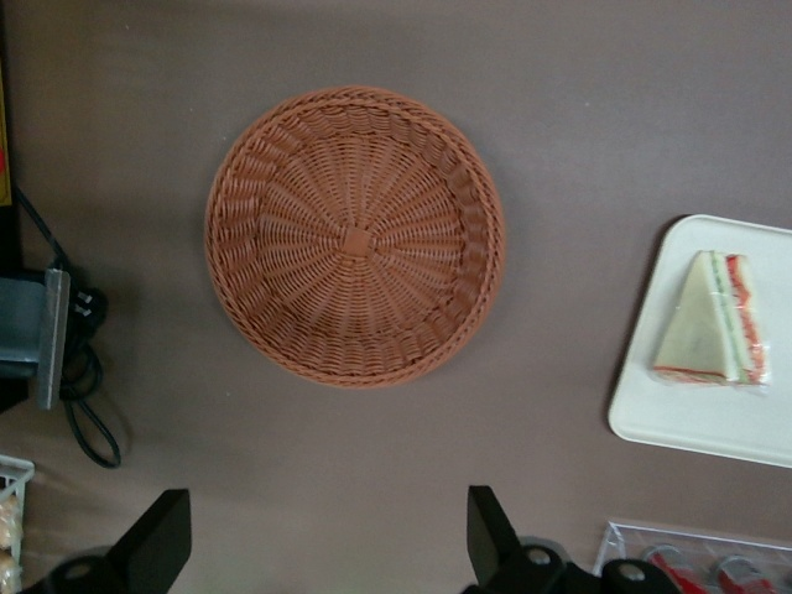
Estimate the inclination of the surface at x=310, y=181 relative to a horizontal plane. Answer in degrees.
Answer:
3°
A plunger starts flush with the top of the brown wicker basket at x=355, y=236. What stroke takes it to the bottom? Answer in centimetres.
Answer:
4 cm
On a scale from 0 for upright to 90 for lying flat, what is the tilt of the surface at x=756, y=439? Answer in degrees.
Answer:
90°
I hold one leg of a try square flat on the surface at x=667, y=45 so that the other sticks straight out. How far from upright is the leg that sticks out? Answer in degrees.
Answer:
0°
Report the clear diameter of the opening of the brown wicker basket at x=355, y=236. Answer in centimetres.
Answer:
27 cm
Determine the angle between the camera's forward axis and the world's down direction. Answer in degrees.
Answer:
14°
